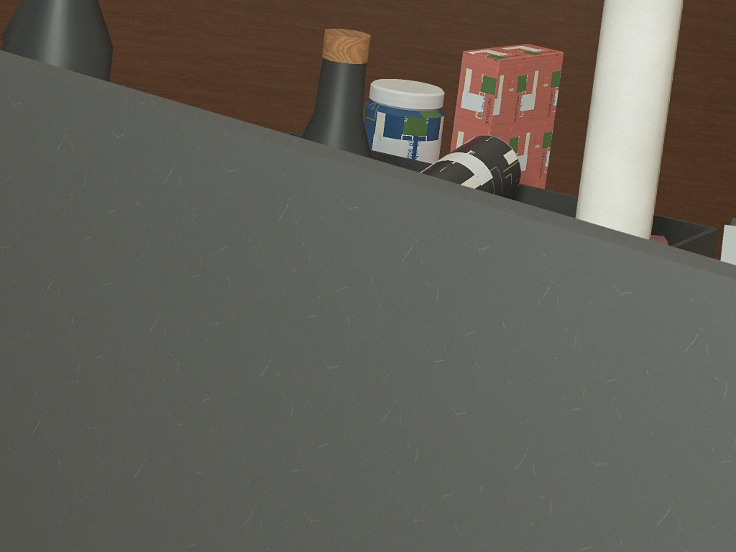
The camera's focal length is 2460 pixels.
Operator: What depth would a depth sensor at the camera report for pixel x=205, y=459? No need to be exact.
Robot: 110 centimetres
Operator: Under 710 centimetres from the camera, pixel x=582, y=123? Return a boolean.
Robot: true
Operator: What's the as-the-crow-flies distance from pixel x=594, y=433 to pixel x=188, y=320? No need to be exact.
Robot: 22 centimetres
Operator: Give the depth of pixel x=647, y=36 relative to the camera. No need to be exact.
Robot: 147 centimetres
